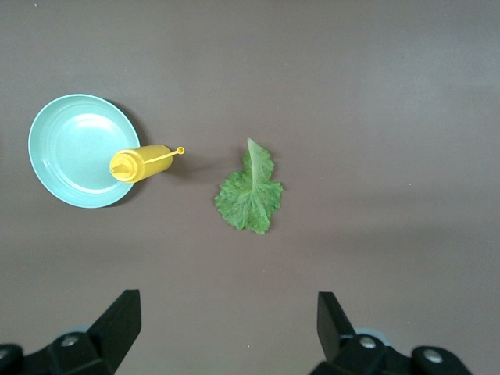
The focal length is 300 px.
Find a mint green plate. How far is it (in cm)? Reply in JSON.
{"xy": [79, 130], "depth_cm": 53.4}
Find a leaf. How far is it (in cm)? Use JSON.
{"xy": [247, 201], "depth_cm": 55.0}
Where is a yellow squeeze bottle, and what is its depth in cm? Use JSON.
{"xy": [133, 164], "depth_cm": 40.0}
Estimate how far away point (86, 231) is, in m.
0.581
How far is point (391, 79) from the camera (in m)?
0.515
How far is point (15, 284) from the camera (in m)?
0.606
